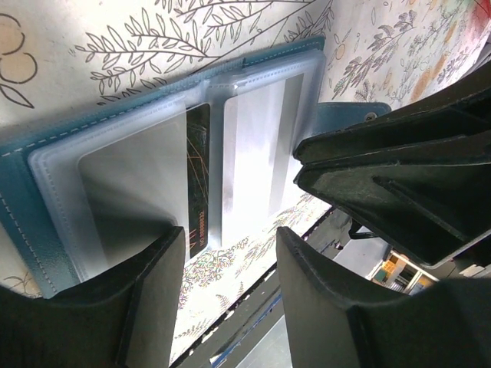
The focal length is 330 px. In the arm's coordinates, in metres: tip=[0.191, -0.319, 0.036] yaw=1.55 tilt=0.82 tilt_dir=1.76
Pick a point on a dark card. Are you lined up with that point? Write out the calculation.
Dark card: at (197, 176)
Where the gripper would land if lowered vertically: (206, 210)
Error right in the picture ≈ -0.003 m
Error up in the picture ≈ 0.024 m
Picture right, in the arm's axes = (cos(yaw), sin(yaw)) = (cos(1.55), sin(1.55)) = (0.021, 1.000)
Picture up, in the arm's axes = (-sin(yaw), cos(yaw)) = (-1.000, 0.021)
Move = error right * picture right + error up * picture up = -0.003 * (0.021, 1.000) + 0.024 * (-1.000, 0.021) = (-0.024, -0.002) m
New position = tip + move = (0.191, -0.319) + (-0.024, -0.002) = (0.167, -0.321) m
Length of the move = sqrt((-0.024)^2 + (-0.002)^2) = 0.024 m
Lined up (within 0.02 m)? 0.024 >= 0.02, so no
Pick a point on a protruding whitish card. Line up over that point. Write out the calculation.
Protruding whitish card: at (255, 152)
Where the gripper would land if lowered vertically: (206, 210)
Error right in the picture ≈ 0.026 m
Error up in the picture ≈ 0.025 m
Picture right, in the arm's axes = (cos(yaw), sin(yaw)) = (cos(1.55), sin(1.55)) = (0.021, 1.000)
Picture up, in the arm's axes = (-sin(yaw), cos(yaw)) = (-1.000, 0.021)
Move = error right * picture right + error up * picture up = 0.026 * (0.021, 1.000) + 0.025 * (-1.000, 0.021) = (-0.024, 0.027) m
New position = tip + move = (0.191, -0.319) + (-0.024, 0.027) = (0.167, -0.292) m
Length of the move = sqrt((-0.024)^2 + 0.027^2) = 0.036 m
Lined up before the move (within 0.02 m)? 0.036 >= 0.02, so no
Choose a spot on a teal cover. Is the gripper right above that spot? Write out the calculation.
Teal cover: at (9, 199)
Where the gripper would land if lowered vertically: (206, 210)
Error right in the picture ≈ -0.066 m
Error up in the picture ≈ 0.051 m
Picture right, in the arm's axes = (cos(yaw), sin(yaw)) = (cos(1.55), sin(1.55)) = (0.021, 1.000)
Picture up, in the arm's axes = (-sin(yaw), cos(yaw)) = (-1.000, 0.021)
Move = error right * picture right + error up * picture up = -0.066 * (0.021, 1.000) + 0.051 * (-1.000, 0.021) = (-0.052, -0.065) m
New position = tip + move = (0.191, -0.319) + (-0.052, -0.065) = (0.139, -0.384) m
Length of the move = sqrt((-0.052)^2 + (-0.065)^2) = 0.083 m
Lined up (within 0.02 m)? 0.083 >= 0.02, so no
